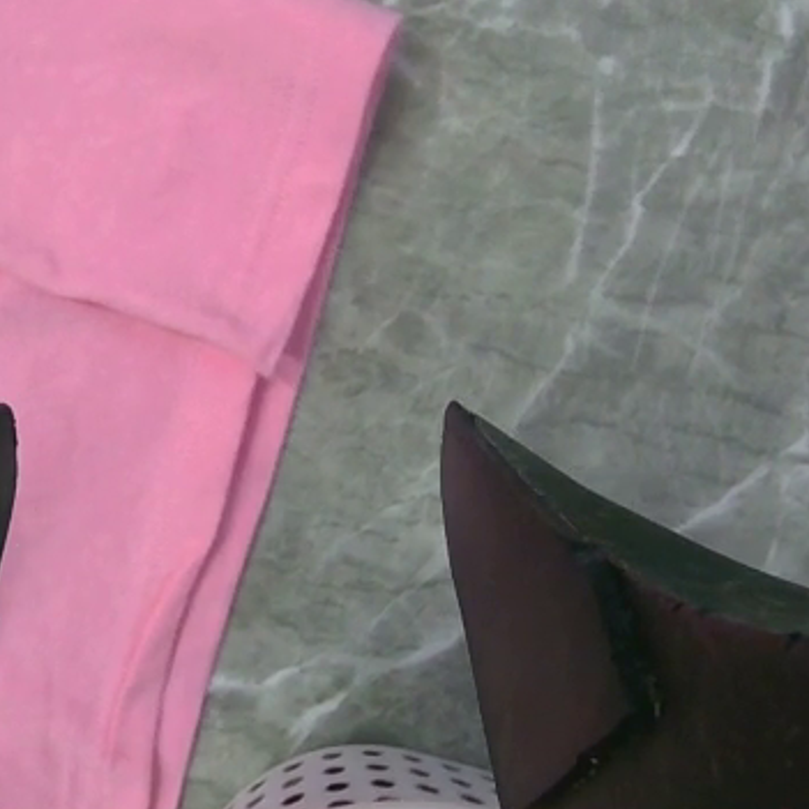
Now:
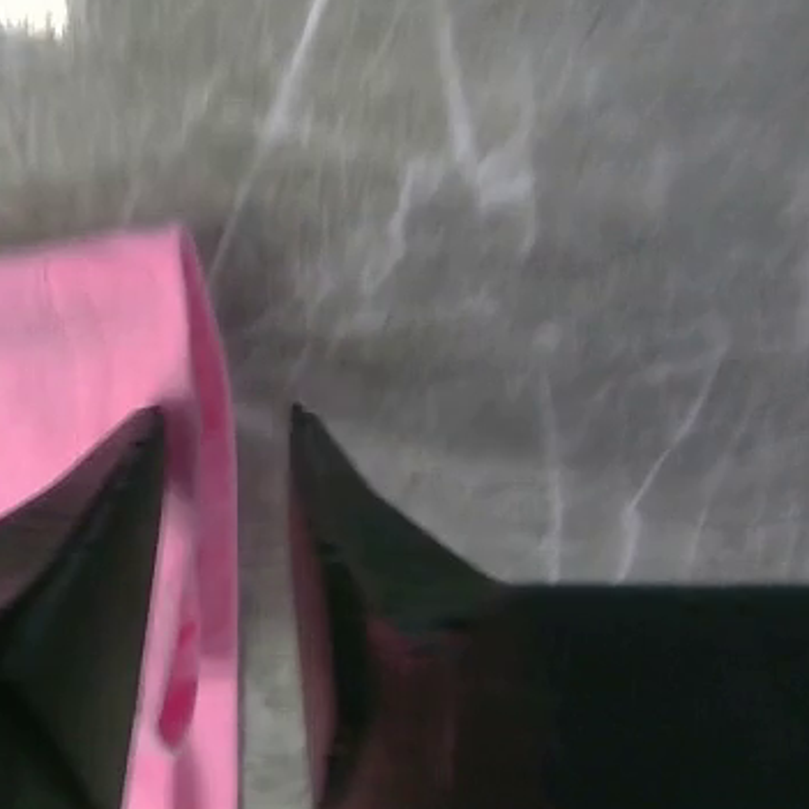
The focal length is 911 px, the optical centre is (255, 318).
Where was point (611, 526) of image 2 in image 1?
[622, 210]
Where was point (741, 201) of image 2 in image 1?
[732, 9]
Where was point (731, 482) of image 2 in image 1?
[702, 196]
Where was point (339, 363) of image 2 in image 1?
[475, 47]
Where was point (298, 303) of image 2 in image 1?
[461, 0]
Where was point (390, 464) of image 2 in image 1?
[490, 127]
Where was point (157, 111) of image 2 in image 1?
out of view
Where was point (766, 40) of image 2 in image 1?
out of view
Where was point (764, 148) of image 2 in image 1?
out of view
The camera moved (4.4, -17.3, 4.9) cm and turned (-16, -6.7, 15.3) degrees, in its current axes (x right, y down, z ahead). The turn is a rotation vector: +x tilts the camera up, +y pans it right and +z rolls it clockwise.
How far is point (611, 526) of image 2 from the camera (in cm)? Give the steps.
Same point in image 1: (622, 210)
Lens distortion: small
Without the rotation = (622, 210) rotated by (16, 6.7, -15.3) degrees = (709, -204)
Parallax in y = -204 - 526 = -730 px
Pixels from centre = -204 - 318 = -522 px
Depth = (focal length * move down - pixels from centre * move ahead) / parallax = (911 * (-17.3) - (-522) * 4.9) / (-730) = (-15760.3 - (-2557.8)) / (-730) = -13202.5 / (-730) = 18.1 cm
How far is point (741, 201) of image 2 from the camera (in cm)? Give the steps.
Same point in image 1: (732, 9)
Lens distortion: small
Without the rotation = (732, 9) rotated by (16, 6.7, -15.3) degrees = (815, -524)
Parallax in y = -524 - 201 = -725 px
Pixels from centre = -524 - 318 = -842 px
Depth = (focal length * move down - pixels from centre * move ahead) / parallax = (911 * (-17.3) - (-842) * 4.9) / (-725) = (-15760.3 - (-4125.8)) / (-725) = -11634.5 / (-725) = 16.0 cm
